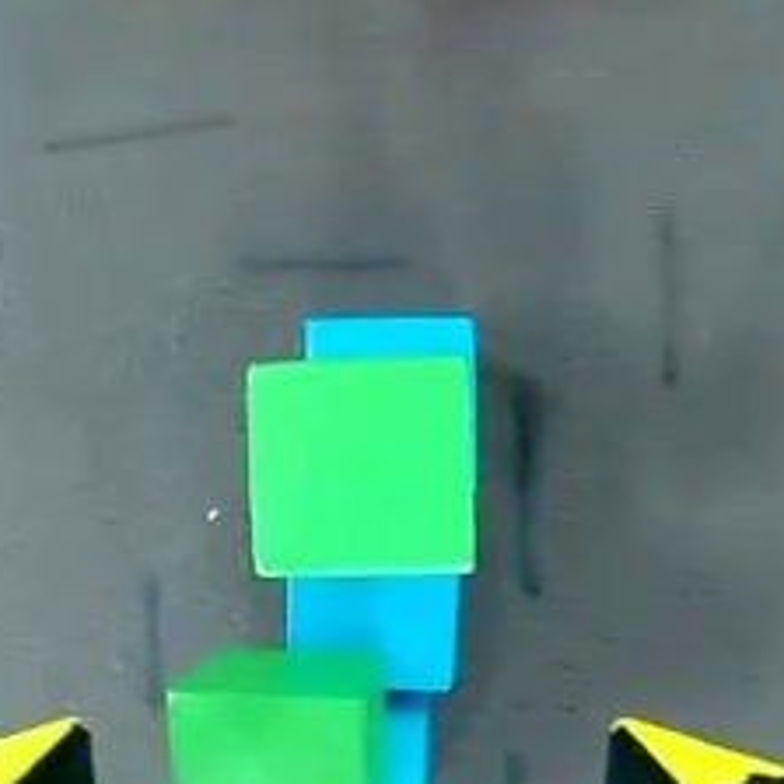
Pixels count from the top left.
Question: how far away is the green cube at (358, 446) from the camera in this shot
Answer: 9.8 centimeters

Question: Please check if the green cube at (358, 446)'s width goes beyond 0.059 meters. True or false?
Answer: False

